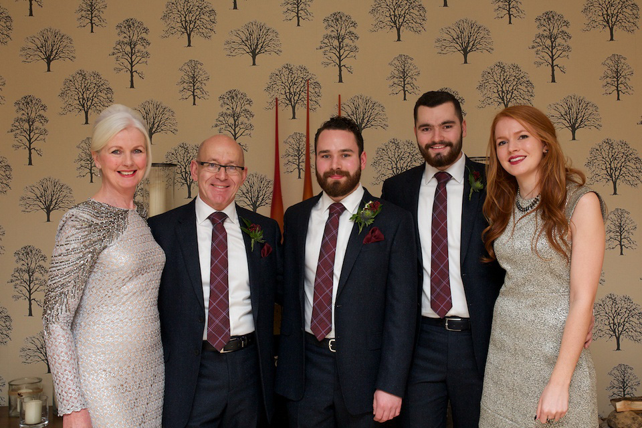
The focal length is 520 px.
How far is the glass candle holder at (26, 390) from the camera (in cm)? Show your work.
Endpoints: (19, 378), (18, 416)
Real size ≈ 23.3 cm
Apparent size = √((19 − 18)² + (416 − 378)²) = 38 px
Depth = focal length × real size / apparent size = 520 × 23.3 / 38 = 318.8 cm
